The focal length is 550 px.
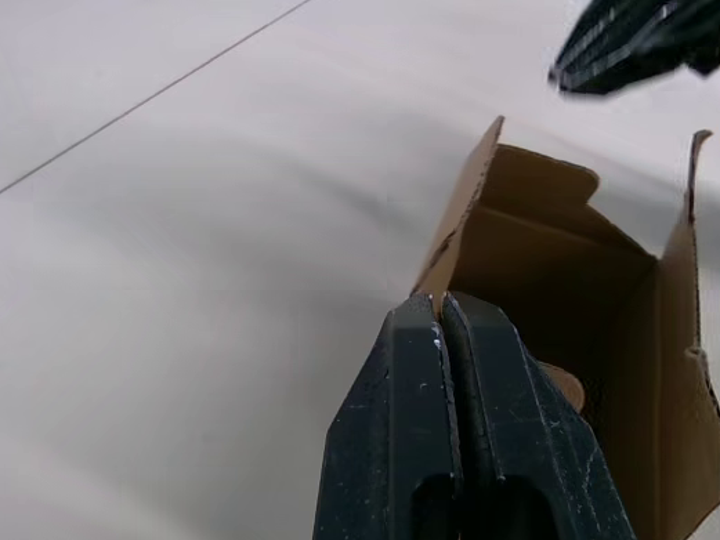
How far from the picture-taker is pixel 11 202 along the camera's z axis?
0.237m

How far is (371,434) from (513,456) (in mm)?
16

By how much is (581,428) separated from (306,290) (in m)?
0.167

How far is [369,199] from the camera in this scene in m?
0.264

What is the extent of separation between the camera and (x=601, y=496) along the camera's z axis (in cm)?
5.6

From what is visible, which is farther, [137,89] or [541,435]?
[137,89]

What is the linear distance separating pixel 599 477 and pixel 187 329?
0.564 ft

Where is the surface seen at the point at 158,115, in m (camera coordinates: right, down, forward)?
(-0.105, -0.081, 0.288)

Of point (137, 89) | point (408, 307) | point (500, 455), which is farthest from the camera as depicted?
point (137, 89)

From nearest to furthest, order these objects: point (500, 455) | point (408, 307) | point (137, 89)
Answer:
1. point (500, 455)
2. point (408, 307)
3. point (137, 89)

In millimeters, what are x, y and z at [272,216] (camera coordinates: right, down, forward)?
(-39, -24, 248)

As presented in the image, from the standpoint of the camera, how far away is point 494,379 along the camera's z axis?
65 millimetres

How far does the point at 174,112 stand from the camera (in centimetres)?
29.1

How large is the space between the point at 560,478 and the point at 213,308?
17.4 cm

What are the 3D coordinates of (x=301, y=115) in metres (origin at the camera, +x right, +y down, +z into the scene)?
(-0.032, -0.086, 0.305)

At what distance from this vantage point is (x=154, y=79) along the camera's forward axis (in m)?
0.310

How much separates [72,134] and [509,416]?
275 millimetres

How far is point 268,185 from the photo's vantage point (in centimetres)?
26.2

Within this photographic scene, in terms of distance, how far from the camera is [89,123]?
0.911 ft

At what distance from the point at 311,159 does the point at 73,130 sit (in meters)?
0.117

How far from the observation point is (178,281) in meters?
0.219

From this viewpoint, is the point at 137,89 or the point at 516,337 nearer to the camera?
the point at 516,337

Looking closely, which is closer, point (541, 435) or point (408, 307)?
point (541, 435)
